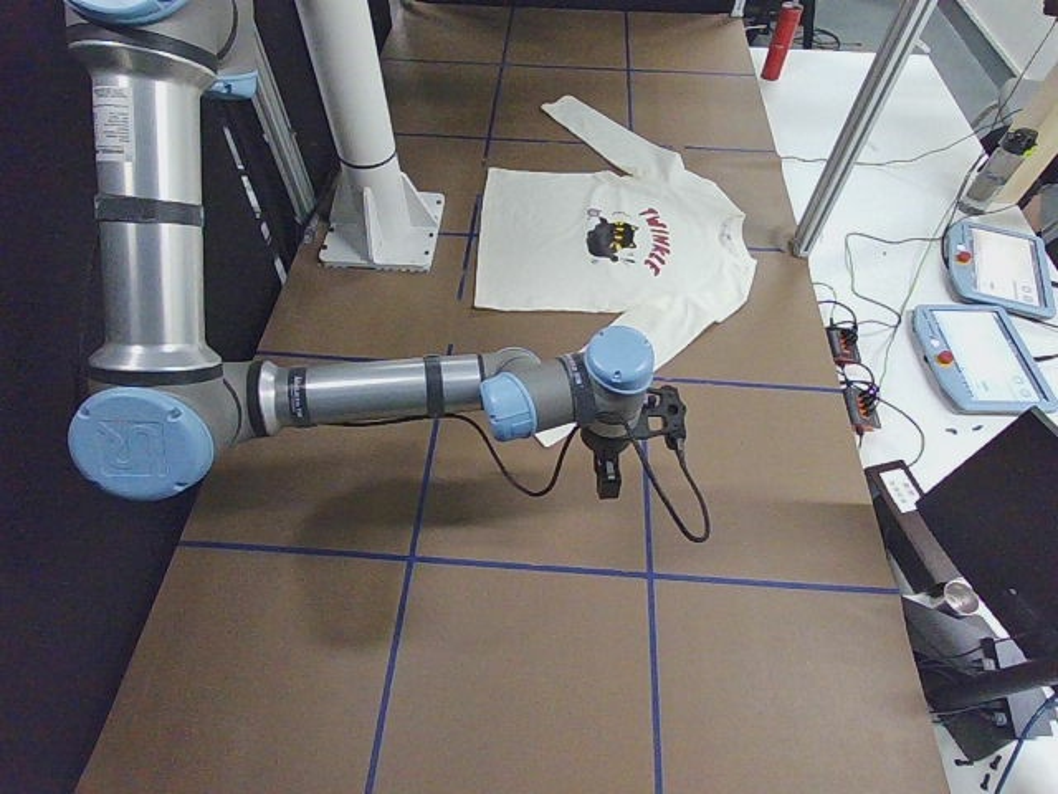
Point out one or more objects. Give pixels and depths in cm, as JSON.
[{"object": "orange black connector box", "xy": [842, 339], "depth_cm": 138.1}, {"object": "black monitor", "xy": [997, 513], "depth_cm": 86.3}, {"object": "red cylinder bottle", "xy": [786, 25], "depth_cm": 195.0}, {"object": "aluminium frame post", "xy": [900, 40], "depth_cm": 103.5}, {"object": "white side desk", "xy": [875, 243], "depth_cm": 162.2}]
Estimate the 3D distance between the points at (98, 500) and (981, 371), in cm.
169.9
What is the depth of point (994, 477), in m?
0.858
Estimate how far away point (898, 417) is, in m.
1.295
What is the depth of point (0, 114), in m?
0.685
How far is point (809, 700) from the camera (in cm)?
90.1
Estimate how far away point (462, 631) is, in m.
0.956
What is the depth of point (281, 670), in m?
0.923
